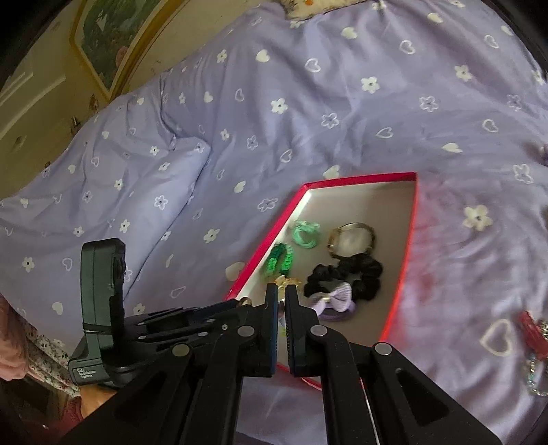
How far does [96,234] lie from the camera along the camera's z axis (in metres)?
0.52

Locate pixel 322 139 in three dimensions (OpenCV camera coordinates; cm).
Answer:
(10.0, -21.7, 44.1)

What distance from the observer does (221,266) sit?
368 millimetres

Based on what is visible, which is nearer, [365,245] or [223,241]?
[365,245]

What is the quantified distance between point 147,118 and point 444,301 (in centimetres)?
104.3

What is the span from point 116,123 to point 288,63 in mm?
732

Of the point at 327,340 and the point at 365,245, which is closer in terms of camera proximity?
the point at 327,340

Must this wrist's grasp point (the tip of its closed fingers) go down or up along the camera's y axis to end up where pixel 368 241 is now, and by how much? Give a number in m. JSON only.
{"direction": "up", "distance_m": 0.028}

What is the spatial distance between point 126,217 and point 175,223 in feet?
0.55

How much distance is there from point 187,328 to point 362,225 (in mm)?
231

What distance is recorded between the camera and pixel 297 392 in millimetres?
142

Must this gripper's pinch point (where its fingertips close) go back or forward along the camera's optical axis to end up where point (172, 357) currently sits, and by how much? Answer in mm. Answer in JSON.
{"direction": "back", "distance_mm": 71}

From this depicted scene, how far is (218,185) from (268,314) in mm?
570

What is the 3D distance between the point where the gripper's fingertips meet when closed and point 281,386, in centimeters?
10.2

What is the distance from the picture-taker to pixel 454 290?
0.481 ft

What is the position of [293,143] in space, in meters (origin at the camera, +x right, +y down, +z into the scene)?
(0.036, -0.222, 0.477)

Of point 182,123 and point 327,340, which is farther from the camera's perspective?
point 182,123

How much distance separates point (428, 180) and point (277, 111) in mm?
403

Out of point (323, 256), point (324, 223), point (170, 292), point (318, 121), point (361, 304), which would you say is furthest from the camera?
point (318, 121)

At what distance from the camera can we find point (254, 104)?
49.6cm

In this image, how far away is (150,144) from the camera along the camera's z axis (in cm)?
72.2

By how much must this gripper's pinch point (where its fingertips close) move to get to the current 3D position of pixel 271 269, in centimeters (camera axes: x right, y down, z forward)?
(-1.1, 1.3, 16.8)

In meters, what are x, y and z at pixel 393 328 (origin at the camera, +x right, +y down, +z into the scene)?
(0.105, 0.086, 0.160)

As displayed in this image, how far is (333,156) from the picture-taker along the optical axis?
409 mm

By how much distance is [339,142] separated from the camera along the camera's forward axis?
16.26 inches

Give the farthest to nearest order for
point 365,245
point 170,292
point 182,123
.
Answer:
point 182,123 → point 170,292 → point 365,245

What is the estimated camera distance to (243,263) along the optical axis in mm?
346
